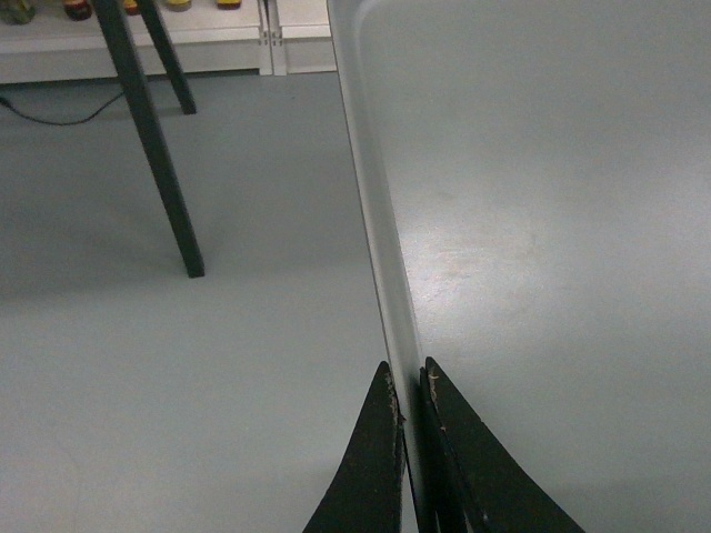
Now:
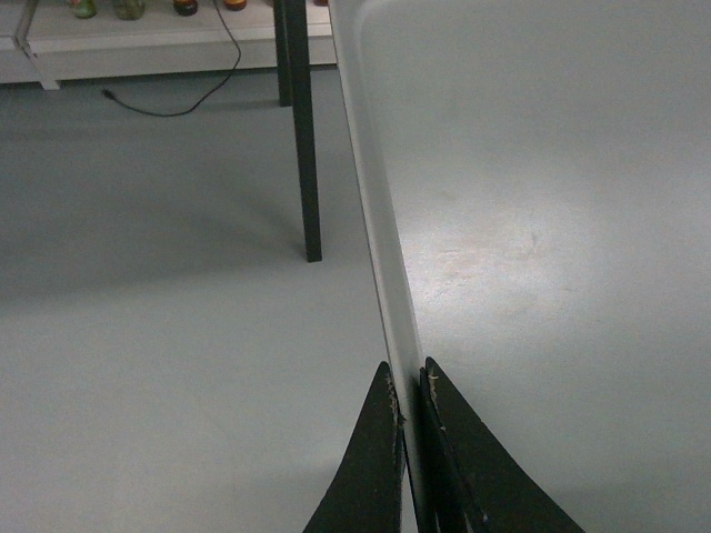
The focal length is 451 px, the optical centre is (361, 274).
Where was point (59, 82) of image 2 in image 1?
out of view
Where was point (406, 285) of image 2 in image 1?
moved
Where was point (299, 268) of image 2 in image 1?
[181, 284]
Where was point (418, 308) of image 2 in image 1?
moved
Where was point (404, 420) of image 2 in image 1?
on the gripper
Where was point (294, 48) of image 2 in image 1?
[114, 58]
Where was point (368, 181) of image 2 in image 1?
moved
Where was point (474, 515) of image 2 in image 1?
on the gripper
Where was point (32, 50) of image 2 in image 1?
out of view
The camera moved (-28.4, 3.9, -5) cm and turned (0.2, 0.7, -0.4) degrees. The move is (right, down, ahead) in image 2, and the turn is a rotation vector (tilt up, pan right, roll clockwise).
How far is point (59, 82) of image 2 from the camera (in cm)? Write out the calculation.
Same point in image 1: out of view, so can't triangulate
Estimated depth ≈ 133.5 cm
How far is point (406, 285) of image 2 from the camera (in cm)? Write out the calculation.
Same point in image 1: it moved, so can't triangulate
Estimated depth ≈ 10.4 cm
